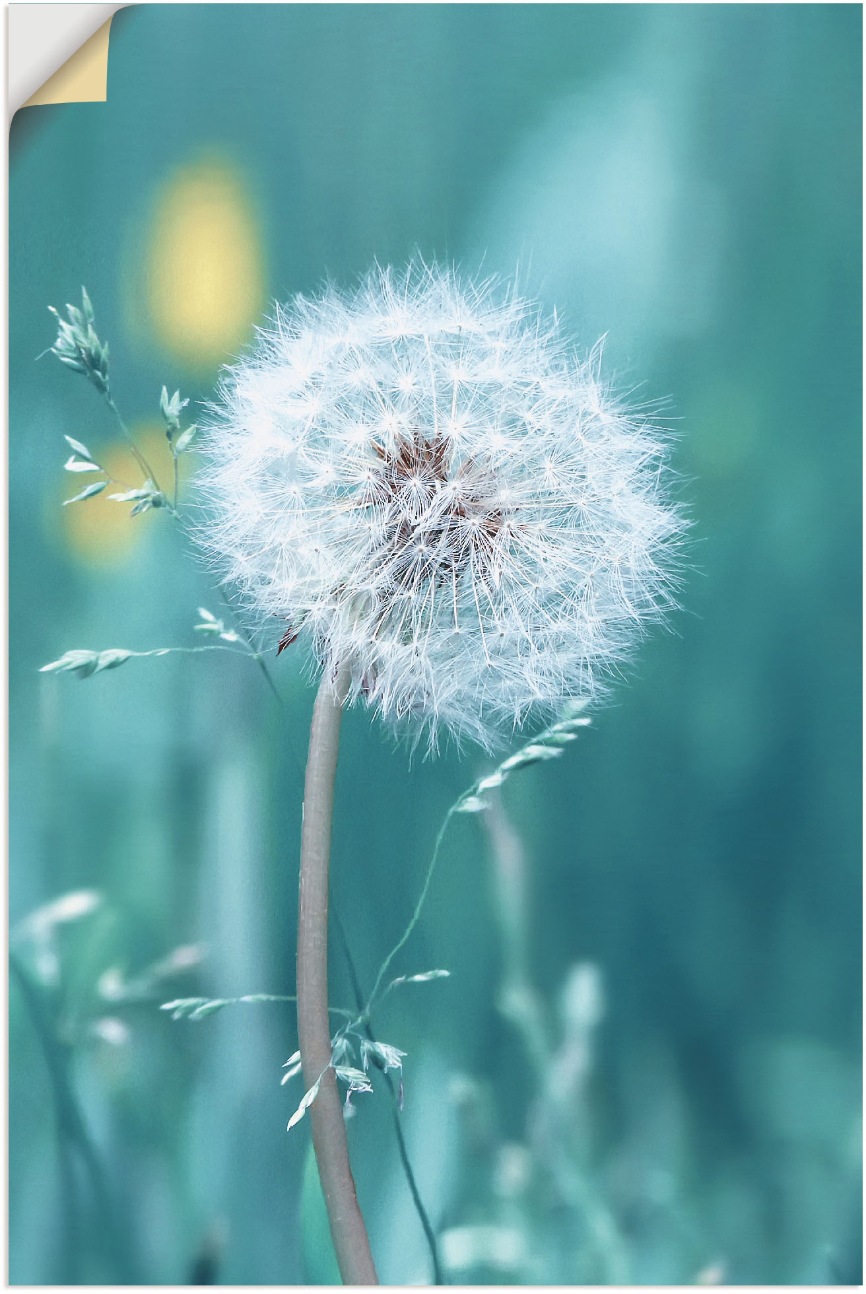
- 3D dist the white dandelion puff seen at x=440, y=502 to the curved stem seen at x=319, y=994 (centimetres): 4.9
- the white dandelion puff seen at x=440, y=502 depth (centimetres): 10.4
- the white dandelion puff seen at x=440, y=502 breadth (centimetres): 4.5
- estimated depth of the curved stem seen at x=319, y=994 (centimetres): 11.4
